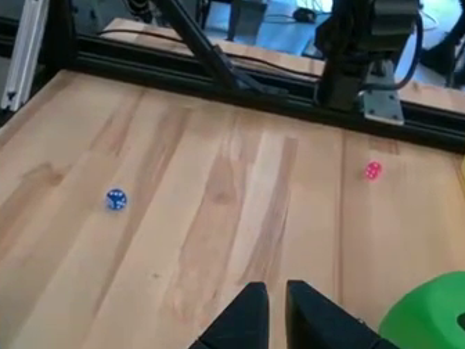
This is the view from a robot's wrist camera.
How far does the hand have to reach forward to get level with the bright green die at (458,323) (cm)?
14.6 centimeters
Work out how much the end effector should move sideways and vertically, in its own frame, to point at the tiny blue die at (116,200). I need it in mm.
127 millimeters to the left and 65 millimeters down
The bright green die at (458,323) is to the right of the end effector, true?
yes
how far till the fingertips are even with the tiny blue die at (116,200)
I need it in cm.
30.3 centimeters
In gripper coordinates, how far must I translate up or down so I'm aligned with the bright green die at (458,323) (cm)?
9.7 centimeters down
